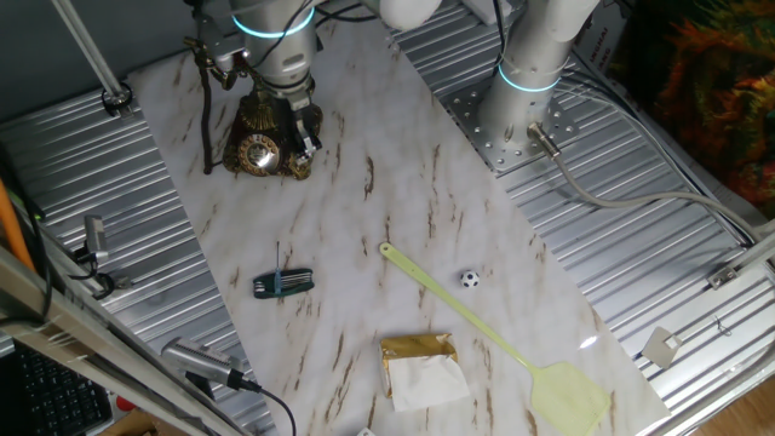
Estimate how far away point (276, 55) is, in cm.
70.2
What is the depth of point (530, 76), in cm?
105.4
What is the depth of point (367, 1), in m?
0.640
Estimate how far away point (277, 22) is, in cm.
65.7
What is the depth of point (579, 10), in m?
0.916
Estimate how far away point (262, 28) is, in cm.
66.3
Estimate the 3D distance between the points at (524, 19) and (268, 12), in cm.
51.6
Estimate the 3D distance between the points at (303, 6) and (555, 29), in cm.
48.0
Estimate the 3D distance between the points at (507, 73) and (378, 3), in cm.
52.0
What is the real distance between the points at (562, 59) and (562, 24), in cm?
10.9
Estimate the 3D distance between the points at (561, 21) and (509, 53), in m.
0.142
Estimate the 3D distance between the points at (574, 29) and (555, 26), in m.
0.054
